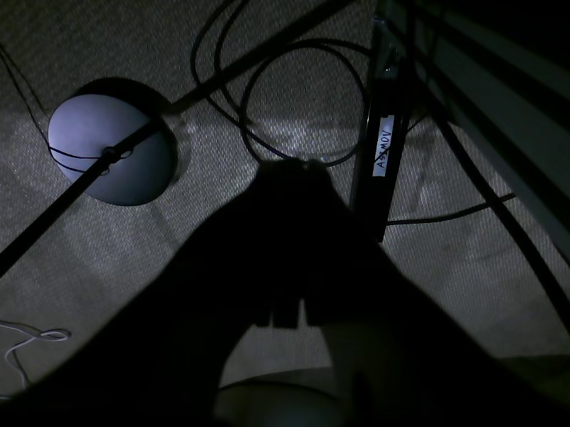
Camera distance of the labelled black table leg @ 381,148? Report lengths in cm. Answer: 60.3 cm
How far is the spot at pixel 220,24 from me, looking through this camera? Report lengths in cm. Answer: 60.6 cm
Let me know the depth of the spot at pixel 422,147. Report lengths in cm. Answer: 70.1 cm
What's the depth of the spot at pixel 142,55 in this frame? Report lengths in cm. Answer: 64.5 cm
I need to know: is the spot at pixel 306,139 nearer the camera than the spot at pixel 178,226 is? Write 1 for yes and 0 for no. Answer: 1
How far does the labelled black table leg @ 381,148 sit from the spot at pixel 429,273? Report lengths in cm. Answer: 40.0 cm
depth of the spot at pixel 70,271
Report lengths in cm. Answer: 96.5 cm
